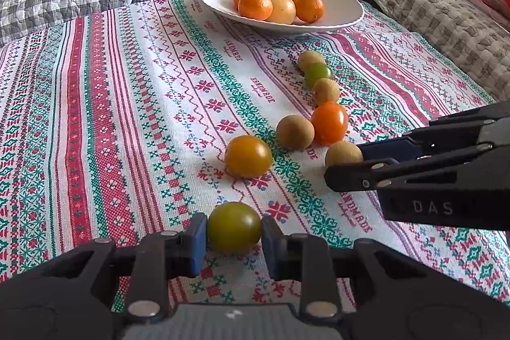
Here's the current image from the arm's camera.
Planning a pinch grasp: is the small tan fruit near [295, 131] narrower than the 7 centimeters finger gap? (Y/N) Answer: Y
What's the distance to the small tan fruit near [295, 131] from the camera position, in cm? Answer: 21.4 centimeters
Between the orange tomato near [329, 120] and the patterned cloth near [100, 124], how far is it, in cm? Answer: 18.5 centimeters
